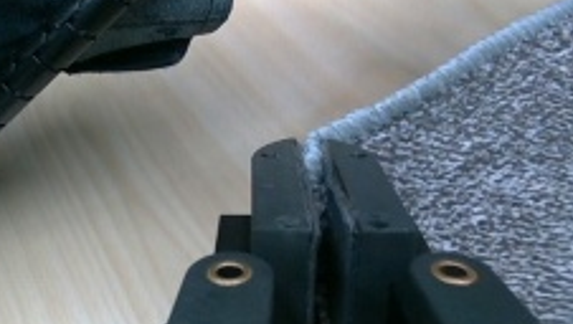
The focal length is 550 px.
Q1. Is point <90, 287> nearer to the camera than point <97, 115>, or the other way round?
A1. Point <90, 287>.

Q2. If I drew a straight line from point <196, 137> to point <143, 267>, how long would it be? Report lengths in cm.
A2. 5.7 centimetres.

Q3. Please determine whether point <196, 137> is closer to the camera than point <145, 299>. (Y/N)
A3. N.

